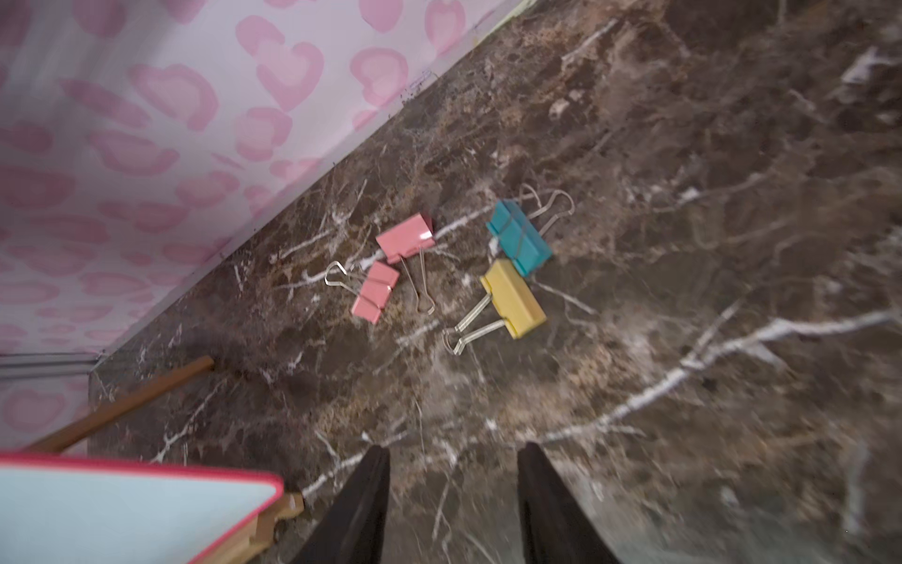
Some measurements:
### From the camera's perspective, is 'to the right of the pink metal binder clip at pixel column 380, row 280' a wrong description of where the blue clip at pixel column 524, row 245 is?
No.

### To separate the blue clip at pixel column 524, row 245 from the gripper, is it good advice to move the blue clip at pixel column 524, row 245 toward the camera image's right?
Yes.

### Someone who gets it right says the pink metal binder clip at pixel column 380, row 280 is on which side of the gripper in the camera view, right or left?
Left.

